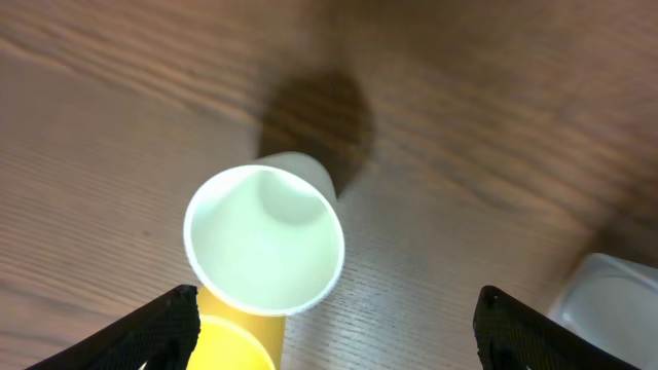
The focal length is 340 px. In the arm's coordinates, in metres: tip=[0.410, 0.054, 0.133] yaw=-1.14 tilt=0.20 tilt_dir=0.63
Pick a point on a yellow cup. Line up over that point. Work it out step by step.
Yellow cup: pixel (241, 337)
Going straight down, the gripper lands at: (338, 180)
Gap right in the picture ≈ -0.047 m
Gap up in the picture ≈ -0.064 m
Picture right, in the arm's axes = (cos(yaw), sin(yaw)) = (cos(-1.14), sin(-1.14)) = (0.418, -0.909)
Picture up, in the arm's axes = (-sin(yaw), cos(yaw)) = (0.909, 0.418)
Move = gap right × picture right + gap up × picture up = -0.047 × (0.418, -0.909) + (-0.064) × (0.909, 0.418) = (-0.078, 0.016) m
Goal = tip + move = (0.410, 0.054) + (-0.078, 0.016) = (0.332, 0.070) m
Distance to move = √((-0.078)² + 0.016²) = 0.080 m
Lined up to begin with (within 0.02 m)? 0.080 ≥ 0.02, so no
